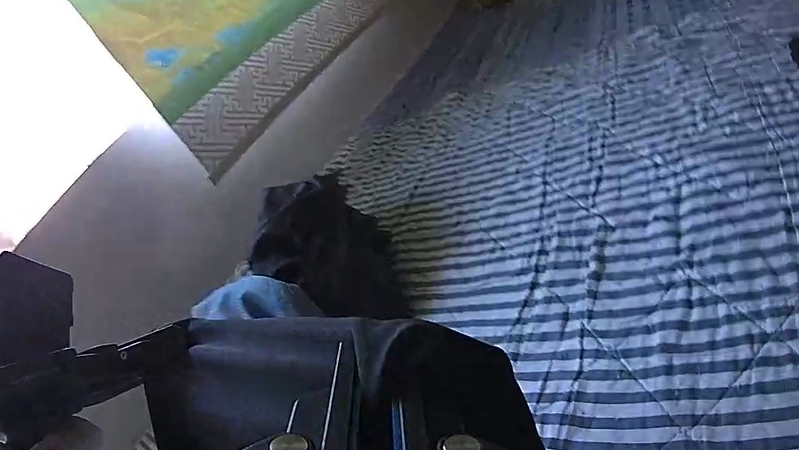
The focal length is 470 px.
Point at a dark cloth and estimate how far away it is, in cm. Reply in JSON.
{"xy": [316, 243], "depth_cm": 59.8}
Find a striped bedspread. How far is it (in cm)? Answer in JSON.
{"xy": [608, 179], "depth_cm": 50.1}
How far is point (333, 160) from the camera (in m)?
1.180
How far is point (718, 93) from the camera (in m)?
0.455
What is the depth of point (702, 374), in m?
0.277
